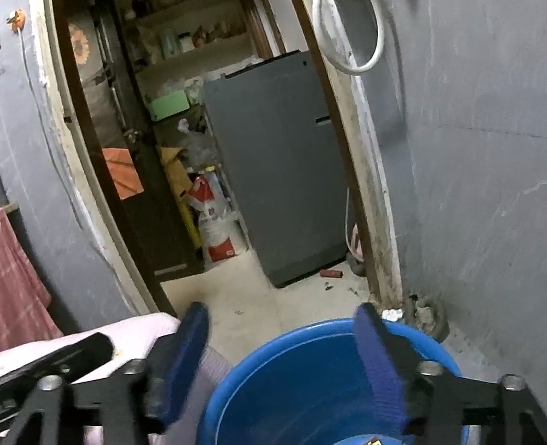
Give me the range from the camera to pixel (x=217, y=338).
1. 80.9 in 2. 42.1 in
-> 2
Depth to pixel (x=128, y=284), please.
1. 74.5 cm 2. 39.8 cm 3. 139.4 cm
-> 1
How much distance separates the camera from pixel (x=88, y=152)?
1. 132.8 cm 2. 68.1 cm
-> 2
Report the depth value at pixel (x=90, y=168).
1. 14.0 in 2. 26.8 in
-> 2
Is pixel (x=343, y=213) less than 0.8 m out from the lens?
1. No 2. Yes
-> 1
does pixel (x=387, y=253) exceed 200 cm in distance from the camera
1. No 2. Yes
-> 1
